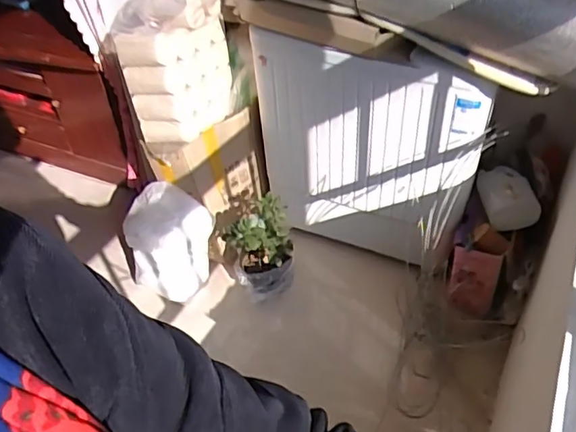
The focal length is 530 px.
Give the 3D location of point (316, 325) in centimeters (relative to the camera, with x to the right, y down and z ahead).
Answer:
(11.1, 42.4, 207.1)

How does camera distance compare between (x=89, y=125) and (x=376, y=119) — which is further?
(x=89, y=125)

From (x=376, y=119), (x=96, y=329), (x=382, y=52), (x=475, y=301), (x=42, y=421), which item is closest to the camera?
(x=42, y=421)

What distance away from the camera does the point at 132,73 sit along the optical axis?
145.1cm

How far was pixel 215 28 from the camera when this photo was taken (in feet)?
5.008

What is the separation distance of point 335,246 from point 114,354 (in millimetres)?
1738

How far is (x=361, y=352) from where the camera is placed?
6.604 feet

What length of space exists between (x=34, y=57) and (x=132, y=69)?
480 mm

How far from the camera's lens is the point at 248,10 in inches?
55.62

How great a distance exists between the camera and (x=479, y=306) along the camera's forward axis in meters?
1.665

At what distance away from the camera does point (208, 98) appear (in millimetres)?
1592

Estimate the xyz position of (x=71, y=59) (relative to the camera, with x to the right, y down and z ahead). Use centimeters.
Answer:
(-65.2, -47.5, 165.7)

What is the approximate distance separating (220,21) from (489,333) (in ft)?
3.865

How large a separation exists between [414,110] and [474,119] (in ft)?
0.523

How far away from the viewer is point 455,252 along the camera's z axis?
1.575 meters

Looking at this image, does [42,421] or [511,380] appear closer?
[42,421]

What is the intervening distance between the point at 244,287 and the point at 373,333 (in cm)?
55.6

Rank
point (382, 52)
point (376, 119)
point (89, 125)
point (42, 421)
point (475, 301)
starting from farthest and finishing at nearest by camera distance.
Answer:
point (89, 125) > point (475, 301) > point (376, 119) > point (382, 52) > point (42, 421)

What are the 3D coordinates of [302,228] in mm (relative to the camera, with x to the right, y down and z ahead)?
(53, 46, 1958)

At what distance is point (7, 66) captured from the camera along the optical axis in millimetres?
1862

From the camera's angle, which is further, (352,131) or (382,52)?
(352,131)

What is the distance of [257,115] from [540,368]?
111.0cm

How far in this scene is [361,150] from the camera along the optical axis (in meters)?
1.611
